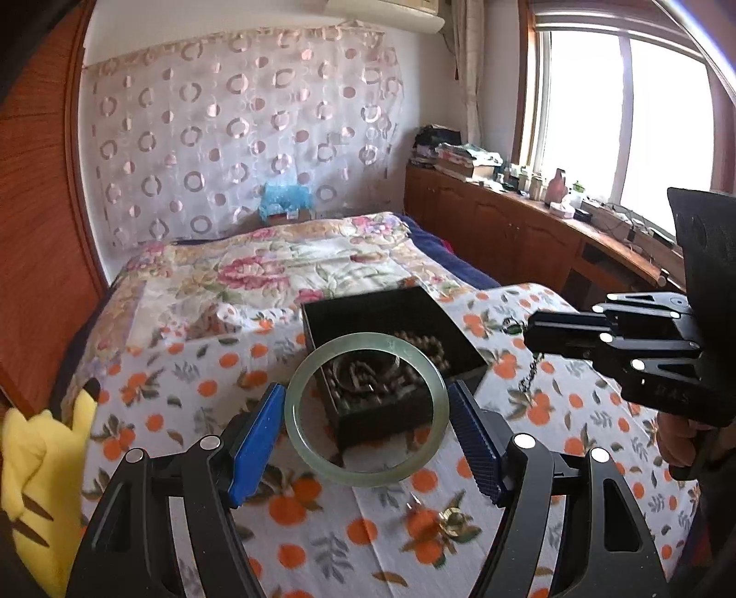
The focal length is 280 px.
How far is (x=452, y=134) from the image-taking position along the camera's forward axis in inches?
69.97

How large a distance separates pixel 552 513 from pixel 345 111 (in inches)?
85.94

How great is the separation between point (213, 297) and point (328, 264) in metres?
0.444

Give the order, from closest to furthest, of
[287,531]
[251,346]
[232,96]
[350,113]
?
[287,531]
[251,346]
[232,96]
[350,113]

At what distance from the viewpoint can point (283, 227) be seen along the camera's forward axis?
1.292 metres

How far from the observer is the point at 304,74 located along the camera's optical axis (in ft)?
4.460

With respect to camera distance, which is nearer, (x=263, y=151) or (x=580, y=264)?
(x=580, y=264)

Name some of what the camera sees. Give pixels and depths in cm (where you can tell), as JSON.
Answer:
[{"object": "yellow plush toy", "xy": [37, 465]}, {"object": "pale green jade bangle", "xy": [304, 428]}, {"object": "gold ring", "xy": [453, 518]}, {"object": "black jewelry box", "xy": [442, 318], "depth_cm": 26.5}, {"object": "orange-print cloth", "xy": [184, 368], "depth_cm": 25.2}]

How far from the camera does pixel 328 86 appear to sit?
147.0cm

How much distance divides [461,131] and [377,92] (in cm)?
70.1

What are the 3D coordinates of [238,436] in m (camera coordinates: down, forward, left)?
(0.038, 0.075, 0.040)

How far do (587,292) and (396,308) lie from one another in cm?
156.8

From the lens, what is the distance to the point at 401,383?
245mm

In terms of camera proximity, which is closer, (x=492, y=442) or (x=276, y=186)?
(x=492, y=442)

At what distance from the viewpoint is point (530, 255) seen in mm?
1292

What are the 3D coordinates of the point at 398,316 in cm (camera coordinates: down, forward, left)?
(0.4, 30.3, -3.3)

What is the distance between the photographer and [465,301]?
0.380 m

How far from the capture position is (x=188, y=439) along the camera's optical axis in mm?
191
